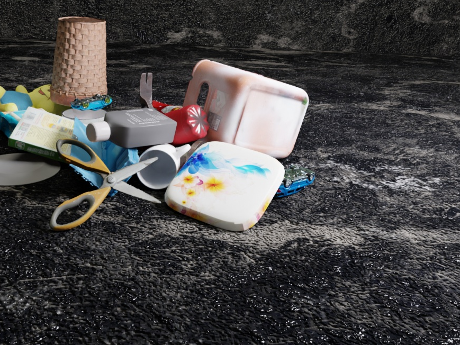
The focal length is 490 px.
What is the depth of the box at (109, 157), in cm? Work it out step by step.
Edges: (73, 129), (138, 162)
Real span ≈ 14.7 cm
Span in pixels = √((138 − 73)² + (162 − 129)²) = 73 px
Depth = focal length × real span ÷ span in pixels = 490 × 14.7 ÷ 73 = 98.7 cm
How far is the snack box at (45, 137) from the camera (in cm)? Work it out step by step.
Edges: (18, 122), (71, 138)
Real span ≈ 12.1 cm
Span in pixels = √((71 − 18)² + (138 − 122)²) = 55 px
Depth = focal length × real span ÷ span in pixels = 490 × 12.1 ÷ 55 = 107.8 cm
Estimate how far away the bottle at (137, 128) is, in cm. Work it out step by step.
Edges: (86, 133), (176, 124)
Real span ≈ 17.4 cm
Span in pixels = √((176 − 86)² + (133 − 124)²) = 90 px
Depth = focal length × real span ÷ span in pixels = 490 × 17.4 ÷ 90 = 94.7 cm
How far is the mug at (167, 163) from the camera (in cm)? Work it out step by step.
Edges: (140, 181), (190, 145)
Real span ≈ 12.3 cm
Span in pixels = √((190 − 140)² + (181 − 145)²) = 62 px
Depth = focal length × real span ÷ span in pixels = 490 × 12.3 ÷ 62 = 97.2 cm
